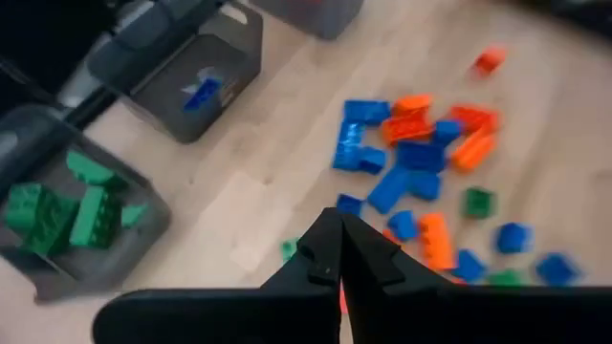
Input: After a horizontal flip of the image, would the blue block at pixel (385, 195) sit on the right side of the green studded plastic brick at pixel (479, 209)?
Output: yes
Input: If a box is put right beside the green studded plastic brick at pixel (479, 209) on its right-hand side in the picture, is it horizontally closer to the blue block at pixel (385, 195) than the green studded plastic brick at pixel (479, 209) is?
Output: no
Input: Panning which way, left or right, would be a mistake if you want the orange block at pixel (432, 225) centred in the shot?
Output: left
